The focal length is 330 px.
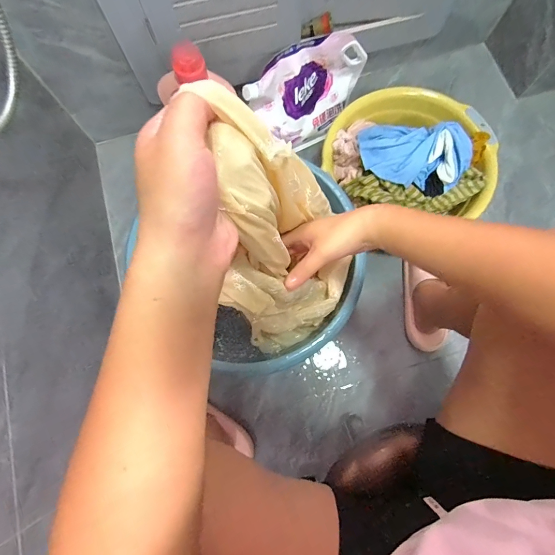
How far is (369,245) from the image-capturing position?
0.370 meters

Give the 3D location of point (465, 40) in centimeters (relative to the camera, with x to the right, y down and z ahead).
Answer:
(47.8, -60.2, 83.0)

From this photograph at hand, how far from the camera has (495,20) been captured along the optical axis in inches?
33.60

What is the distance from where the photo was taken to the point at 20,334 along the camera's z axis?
1.427 ft

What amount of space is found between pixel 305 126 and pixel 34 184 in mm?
602

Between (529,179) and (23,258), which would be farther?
(529,179)

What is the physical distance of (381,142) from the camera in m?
0.659

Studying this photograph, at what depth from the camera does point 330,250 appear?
14.08 inches

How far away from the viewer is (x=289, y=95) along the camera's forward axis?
738mm

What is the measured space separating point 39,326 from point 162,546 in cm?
40.8

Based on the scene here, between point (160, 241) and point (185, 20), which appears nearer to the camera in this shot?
point (160, 241)

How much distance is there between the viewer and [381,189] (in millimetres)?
656

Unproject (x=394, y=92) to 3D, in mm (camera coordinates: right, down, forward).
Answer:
(264, -418, 740)

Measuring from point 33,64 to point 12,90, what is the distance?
0.331m

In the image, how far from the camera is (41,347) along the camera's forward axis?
46.6 cm

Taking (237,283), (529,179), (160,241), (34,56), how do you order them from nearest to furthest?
(160,241) < (237,283) < (34,56) < (529,179)

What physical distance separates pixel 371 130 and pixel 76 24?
608 millimetres

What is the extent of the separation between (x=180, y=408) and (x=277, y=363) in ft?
1.826

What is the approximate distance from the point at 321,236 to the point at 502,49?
1006mm

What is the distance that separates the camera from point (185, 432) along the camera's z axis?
204 millimetres

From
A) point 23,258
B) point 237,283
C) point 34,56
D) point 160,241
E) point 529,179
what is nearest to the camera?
point 160,241

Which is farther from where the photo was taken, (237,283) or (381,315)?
(381,315)

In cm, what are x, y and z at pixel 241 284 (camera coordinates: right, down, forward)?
(-3.8, 0.7, 34.3)
